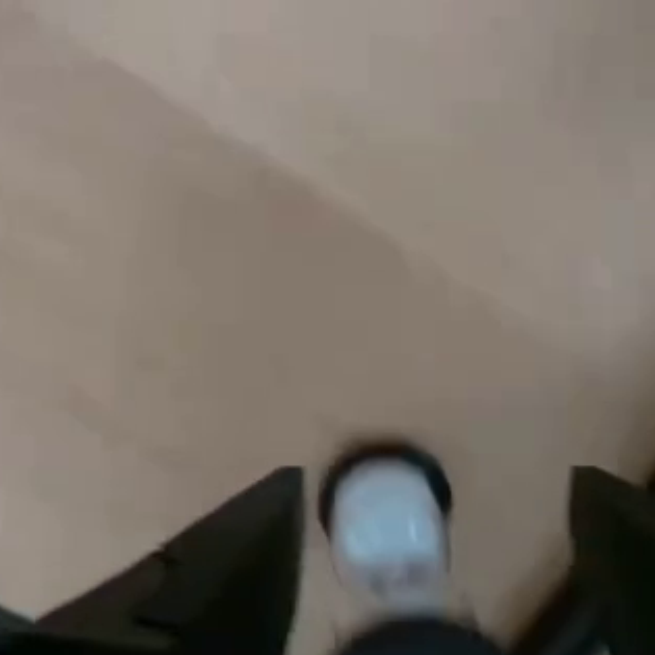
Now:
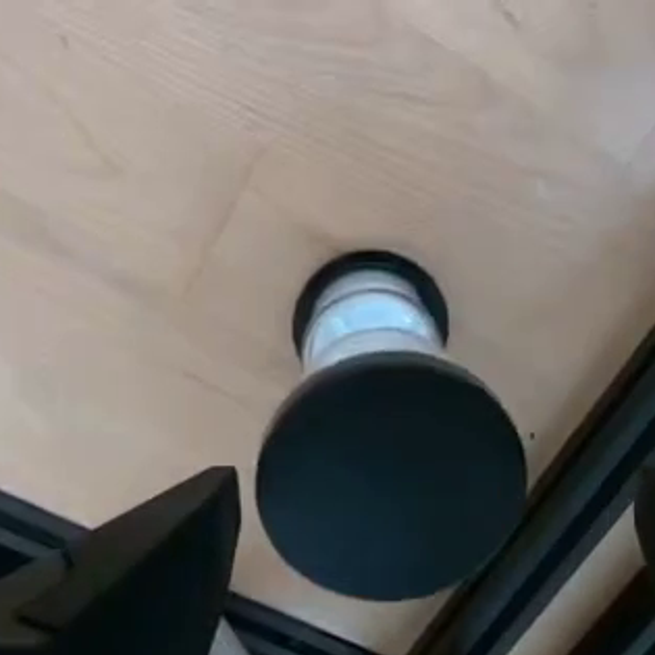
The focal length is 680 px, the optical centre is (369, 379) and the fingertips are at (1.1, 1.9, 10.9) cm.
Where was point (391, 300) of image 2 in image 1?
[406, 494]
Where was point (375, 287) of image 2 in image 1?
[390, 480]
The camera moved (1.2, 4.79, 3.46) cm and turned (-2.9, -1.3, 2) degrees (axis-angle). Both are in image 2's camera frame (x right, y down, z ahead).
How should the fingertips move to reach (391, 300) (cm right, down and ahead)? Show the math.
Match in image 1: (406, 494)
Lens distortion: small
Without the rotation = (406, 494) rotated by (2.9, 1.3, -2) degrees = (425, 457)
Parallax in y = 457 - 300 = 157 px
Pixels from centre = 457 - 379 = 78 px
Depth = (focal length * move down - pixels from centre * move ahead) / parallax = (680 * 4.79 - 78 * 3.46) / 157 = (3257.2 - 269.88) / 157 = 2987.32 / 157 = 19.0 cm
Right of the camera = (x - centre x) * depth / focal length = (391 - 369) * 19.0 / 680 = 0.6 cm
Down from the camera = (y - centre y) * depth / focal length = (300 - 379) * 19.0 / 680 = -2.2 cm
Offset = (right, down, depth) - fingertips = (0.6, -2.2, 19.0) - (1.1, 1.9, 10.9) = (-0.5, -4.1, 8.1) cm
Between the fingers? no
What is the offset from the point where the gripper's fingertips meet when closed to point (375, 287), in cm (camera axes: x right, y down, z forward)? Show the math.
Match in image 1: (390, 480)
Lens distortion: small
Without the rotation = (390, 480) rotated by (2.9, 1.3, -2) degrees = (408, 444)
Parallax in y = 444 - 287 = 157 px
Pixels from centre = 444 - 379 = 65 px
Depth = (focal length * move down - pixels from centre * move ahead) / parallax = (680 * 4.79 - 65 * 3.46) / 157 = (3257.2 - 224.9) / 157 = 3032.3 / 157 = 19.3 cm
Right of the camera = (x - centre x) * depth / focal length = (375 - 369) * 19.3 / 680 = 0.2 cm
Down from the camera = (y - centre y) * depth / focal length = (287 - 379) * 19.3 / 680 = -2.6 cm
Offset = (right, down, depth) - fingertips = (0.2, -2.6, 19.3) - (1.1, 1.9, 10.9) = (-0.9, -4.5, 8.4) cm
Between the fingers? no
